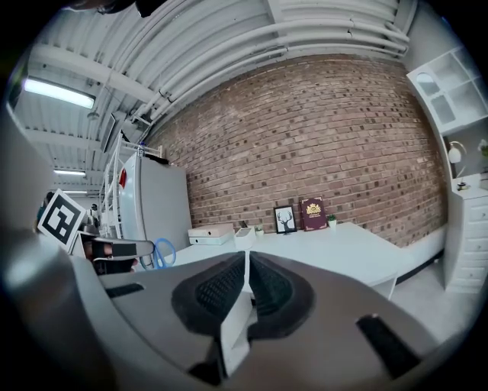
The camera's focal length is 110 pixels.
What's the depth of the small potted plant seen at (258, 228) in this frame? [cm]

86.9 centimetres

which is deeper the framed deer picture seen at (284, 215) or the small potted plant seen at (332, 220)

the framed deer picture

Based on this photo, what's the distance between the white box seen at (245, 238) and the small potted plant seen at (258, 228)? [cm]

23.4 centimetres

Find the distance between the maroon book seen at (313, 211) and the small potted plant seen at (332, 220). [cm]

14.8 centimetres

